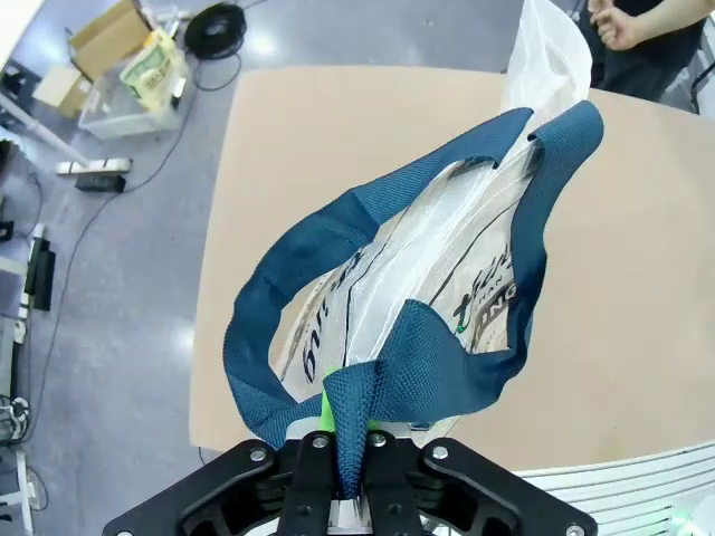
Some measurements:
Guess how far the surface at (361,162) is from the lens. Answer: 21.1 inches.
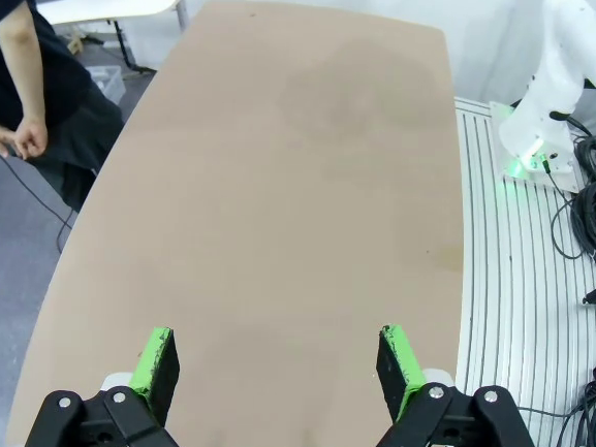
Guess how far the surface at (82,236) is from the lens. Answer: 18.7 inches.
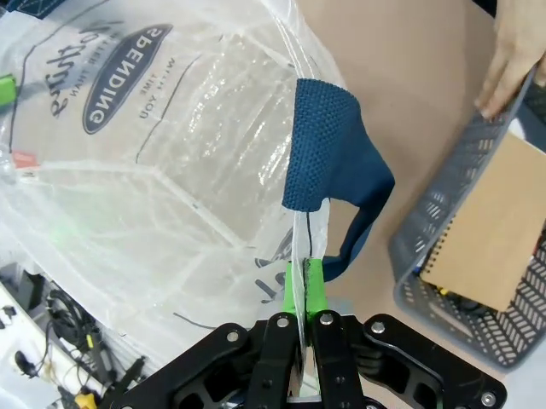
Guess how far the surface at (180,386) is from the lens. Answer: 3.2 inches.
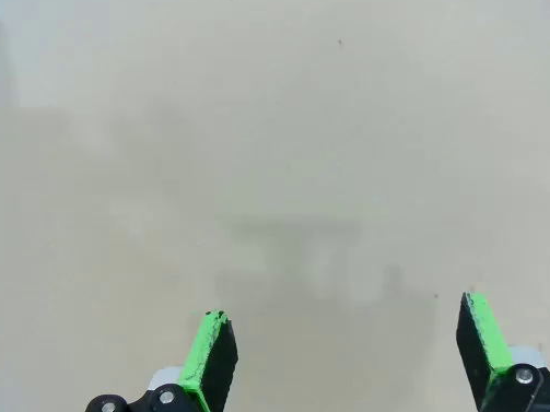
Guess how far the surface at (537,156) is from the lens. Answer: 9.9 inches.
